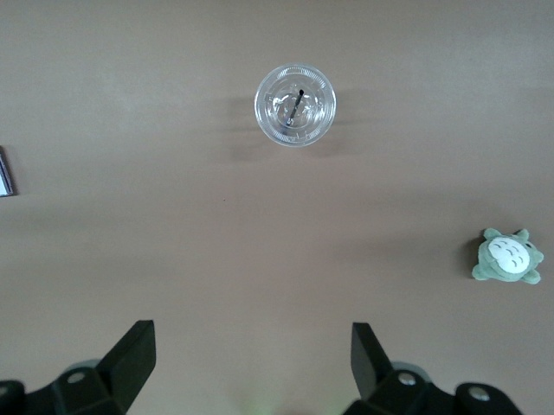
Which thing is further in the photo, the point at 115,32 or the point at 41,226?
the point at 41,226

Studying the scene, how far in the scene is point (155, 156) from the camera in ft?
1.84

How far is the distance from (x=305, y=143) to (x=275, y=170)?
0.508 ft

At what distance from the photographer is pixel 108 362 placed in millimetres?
115

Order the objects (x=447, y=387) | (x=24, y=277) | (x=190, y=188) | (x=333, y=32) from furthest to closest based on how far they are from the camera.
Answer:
(x=447, y=387) > (x=24, y=277) > (x=190, y=188) > (x=333, y=32)

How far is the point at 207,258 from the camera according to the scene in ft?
1.98

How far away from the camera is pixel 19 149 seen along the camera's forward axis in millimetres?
560

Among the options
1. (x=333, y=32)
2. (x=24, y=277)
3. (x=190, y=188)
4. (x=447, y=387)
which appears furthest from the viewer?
(x=447, y=387)

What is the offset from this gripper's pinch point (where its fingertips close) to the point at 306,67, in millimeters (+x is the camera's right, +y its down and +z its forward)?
(43, -225, 226)

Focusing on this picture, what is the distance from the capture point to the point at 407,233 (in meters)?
0.59

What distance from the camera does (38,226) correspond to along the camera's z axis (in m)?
0.59

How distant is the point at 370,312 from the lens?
24.61 inches

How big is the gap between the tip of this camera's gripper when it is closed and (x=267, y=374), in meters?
0.56

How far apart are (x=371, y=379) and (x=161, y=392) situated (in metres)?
0.69

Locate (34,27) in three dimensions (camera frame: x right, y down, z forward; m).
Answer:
(-0.381, -0.283, 0.517)

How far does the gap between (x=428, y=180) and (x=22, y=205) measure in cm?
70.5

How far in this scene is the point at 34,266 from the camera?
609 mm

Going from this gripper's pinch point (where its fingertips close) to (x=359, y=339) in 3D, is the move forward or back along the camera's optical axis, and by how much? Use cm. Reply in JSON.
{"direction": "back", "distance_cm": 3.1}

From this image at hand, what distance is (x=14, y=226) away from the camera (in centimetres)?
59.1

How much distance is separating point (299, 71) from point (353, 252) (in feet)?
1.10

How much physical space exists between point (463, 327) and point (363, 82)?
0.49 metres

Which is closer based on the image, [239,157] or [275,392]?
[239,157]

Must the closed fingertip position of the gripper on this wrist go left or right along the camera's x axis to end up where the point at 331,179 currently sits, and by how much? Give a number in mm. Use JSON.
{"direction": "right", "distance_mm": 99}

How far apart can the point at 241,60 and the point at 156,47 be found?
5.35 inches

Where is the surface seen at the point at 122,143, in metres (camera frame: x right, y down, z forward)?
(-0.262, -0.109, 0.556)

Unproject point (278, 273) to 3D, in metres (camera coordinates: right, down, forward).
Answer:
(-0.002, 0.118, 0.608)

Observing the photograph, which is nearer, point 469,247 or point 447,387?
point 469,247
